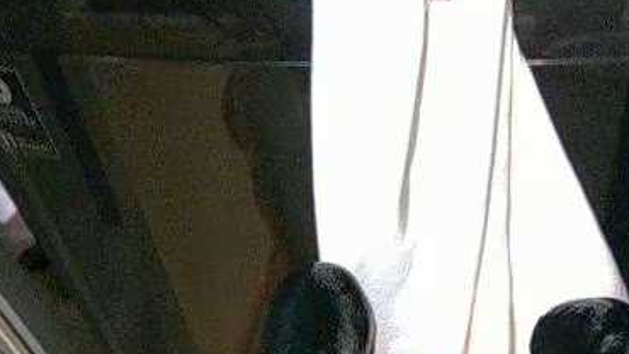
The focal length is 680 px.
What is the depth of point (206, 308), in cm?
51.2
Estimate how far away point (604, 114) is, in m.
0.339
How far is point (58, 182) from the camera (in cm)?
46.4
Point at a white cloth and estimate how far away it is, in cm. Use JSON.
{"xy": [453, 208], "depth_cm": 35.5}
